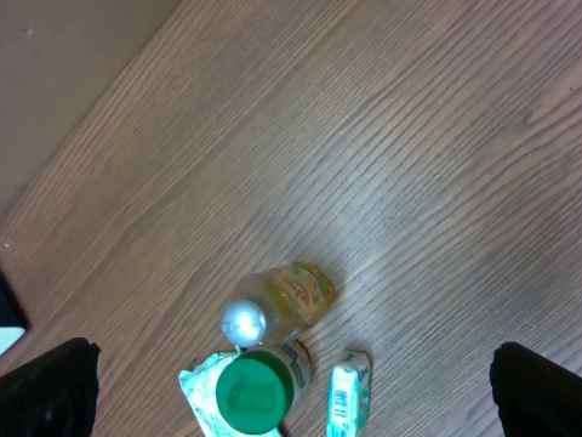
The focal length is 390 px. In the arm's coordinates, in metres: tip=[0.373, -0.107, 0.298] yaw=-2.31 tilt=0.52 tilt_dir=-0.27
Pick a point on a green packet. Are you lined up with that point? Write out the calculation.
Green packet: pixel (349, 382)
Spot straight below the gripper: (384, 262)
Gap right in the image ≈ -0.027 m
Gap up in the image ≈ -0.101 m
Image right, in the arm's axes = (cos(yaw), sin(yaw)) = (cos(-2.31), sin(-2.31)) = (-0.674, -0.739)
Image up, in the arm's axes = (-sin(yaw), cos(yaw)) = (0.739, -0.674)
Move = gap right × image right + gap up × image up = -0.027 × (-0.674, -0.739) + (-0.101) × (0.739, -0.674) = (-0.056, 0.088) m
Goal = tip + move = (0.373, -0.107) + (-0.056, 0.088) = (0.317, -0.019) m
Distance to move = √((-0.056)² + 0.088²) = 0.104 m
Lined up (within 0.02 m)? 0.104 ≥ 0.02, so no
